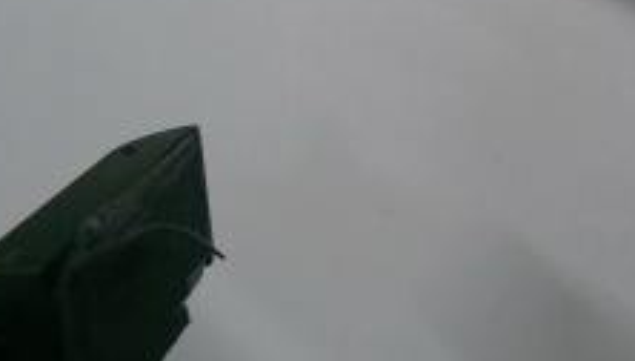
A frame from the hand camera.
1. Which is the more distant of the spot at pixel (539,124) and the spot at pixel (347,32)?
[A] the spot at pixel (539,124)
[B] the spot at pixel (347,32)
B
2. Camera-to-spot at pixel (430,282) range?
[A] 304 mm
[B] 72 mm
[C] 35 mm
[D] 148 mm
D
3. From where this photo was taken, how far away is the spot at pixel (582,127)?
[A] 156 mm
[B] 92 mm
A
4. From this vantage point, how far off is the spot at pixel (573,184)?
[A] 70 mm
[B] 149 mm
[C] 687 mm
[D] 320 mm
B
